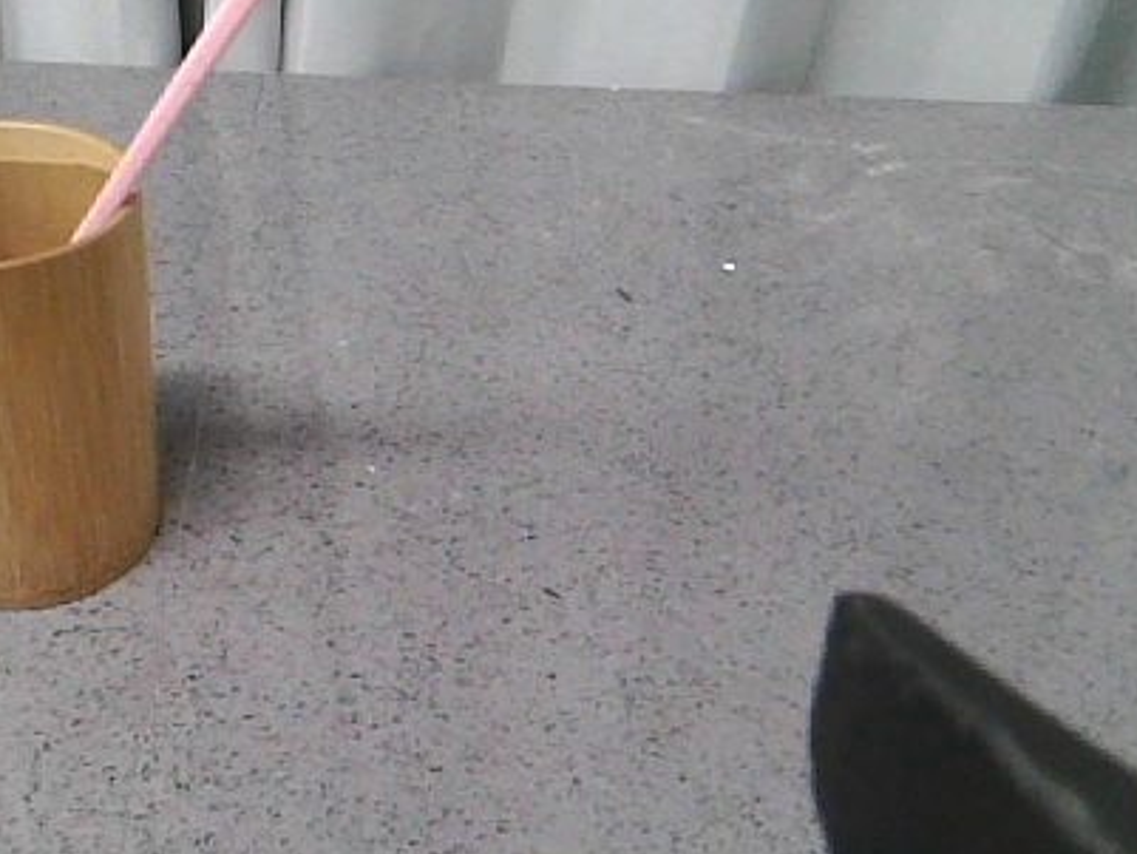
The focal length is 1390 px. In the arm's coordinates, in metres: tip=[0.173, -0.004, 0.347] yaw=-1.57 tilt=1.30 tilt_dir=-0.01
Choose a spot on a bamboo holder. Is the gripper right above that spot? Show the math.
Bamboo holder: at (4, 330)
Going straight down, the gripper lands: below the picture
Offset right in the picture ≈ -0.104 m
Offset up in the picture ≈ 0.218 m
Picture right, in the arm's axes = (cos(yaw), sin(yaw)) = (cos(-1.57), sin(-1.57)) = (0.001, -1.000)
Picture up, in the arm's axes = (-sin(yaw), cos(yaw)) = (1.000, 0.001)
Move = offset right · picture right + offset up · picture up = -0.104 · (0.001, -1.000) + 0.218 · (1.000, 0.001) = (0.218, 0.104) m
Target = tip + move = (0.173, -0.004) + (0.218, 0.104) = (0.391, 0.100) m
Length of the move = √(0.218² + 0.104²) = 0.242 m
Lined up (within 0.02 m)? 0.242 ≥ 0.02, so no
